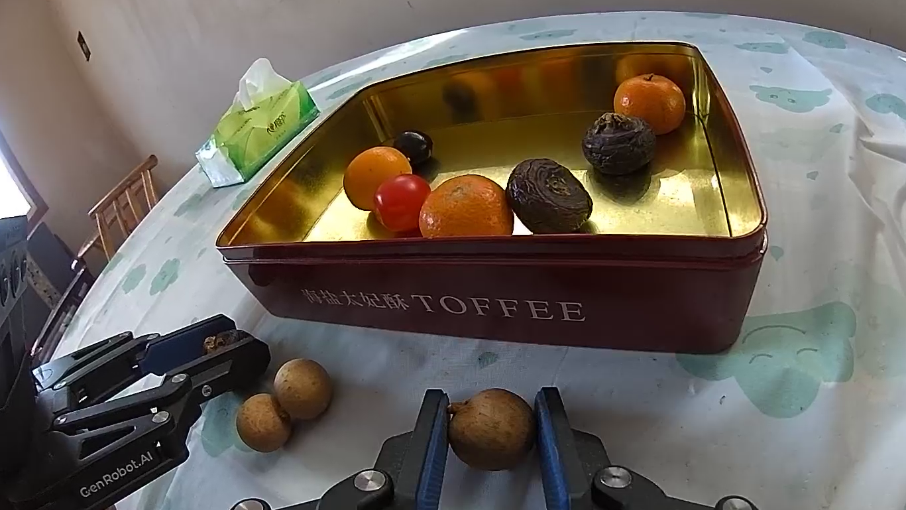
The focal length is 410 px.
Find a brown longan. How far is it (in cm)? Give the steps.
Pixel: (490, 428)
Edge pixels: (492, 388), (492, 471)
Size in pixels = 471 - 388 = 83 px
Real size ≈ 2.4 cm
Distance from the camera = focal length * real size / size in pixels = 410 * 2.4 / 83 = 11.9 cm
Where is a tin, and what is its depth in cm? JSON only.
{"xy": [496, 306], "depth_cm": 13.4}
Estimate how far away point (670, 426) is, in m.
0.112
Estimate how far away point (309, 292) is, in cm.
16.5
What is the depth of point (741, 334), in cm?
12.3
